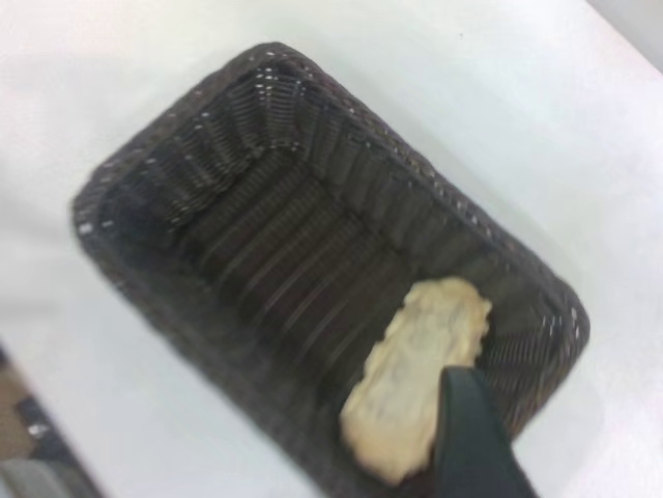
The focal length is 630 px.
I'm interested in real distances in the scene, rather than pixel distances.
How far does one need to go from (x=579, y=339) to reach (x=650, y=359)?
0.450 ft

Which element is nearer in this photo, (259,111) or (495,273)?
(495,273)

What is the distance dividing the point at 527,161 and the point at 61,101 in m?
0.38

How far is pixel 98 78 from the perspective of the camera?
0.53 meters

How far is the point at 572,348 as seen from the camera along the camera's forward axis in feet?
1.24

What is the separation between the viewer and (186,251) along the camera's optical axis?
0.47 metres

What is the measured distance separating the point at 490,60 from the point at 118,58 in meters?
0.31

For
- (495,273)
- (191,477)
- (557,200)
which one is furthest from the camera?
(557,200)

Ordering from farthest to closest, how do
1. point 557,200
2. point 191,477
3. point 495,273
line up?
point 557,200, point 191,477, point 495,273

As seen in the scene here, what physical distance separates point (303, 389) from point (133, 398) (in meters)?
0.12

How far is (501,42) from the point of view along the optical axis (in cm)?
54.6

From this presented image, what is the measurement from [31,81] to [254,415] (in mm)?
350

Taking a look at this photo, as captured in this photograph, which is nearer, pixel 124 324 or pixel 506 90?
pixel 124 324

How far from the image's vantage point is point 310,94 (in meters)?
0.42

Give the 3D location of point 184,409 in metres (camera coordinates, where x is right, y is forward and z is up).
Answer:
(-0.102, 0.456, -0.111)

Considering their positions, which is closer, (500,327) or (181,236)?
(500,327)

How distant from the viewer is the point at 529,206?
505 mm

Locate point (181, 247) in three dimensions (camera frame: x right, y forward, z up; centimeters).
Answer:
(-10.9, 47.5, 0.5)

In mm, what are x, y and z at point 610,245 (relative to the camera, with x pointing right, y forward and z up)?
(223, 499, 7)

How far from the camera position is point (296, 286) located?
1.545ft

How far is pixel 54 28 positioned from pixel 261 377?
1.175 ft

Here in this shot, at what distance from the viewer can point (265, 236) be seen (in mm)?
479

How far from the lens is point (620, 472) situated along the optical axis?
0.45 metres
